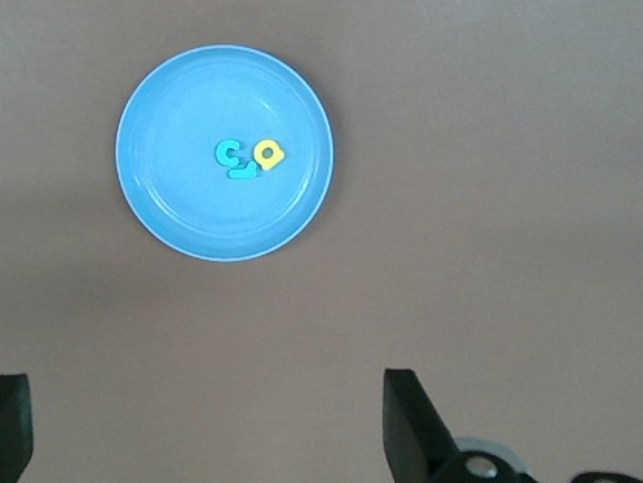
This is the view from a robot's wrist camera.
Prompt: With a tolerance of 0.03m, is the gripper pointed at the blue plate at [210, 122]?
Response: no

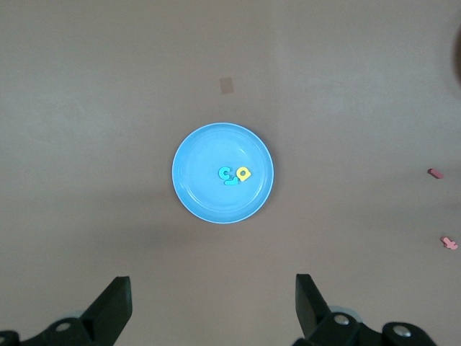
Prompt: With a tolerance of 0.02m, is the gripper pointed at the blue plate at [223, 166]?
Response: no

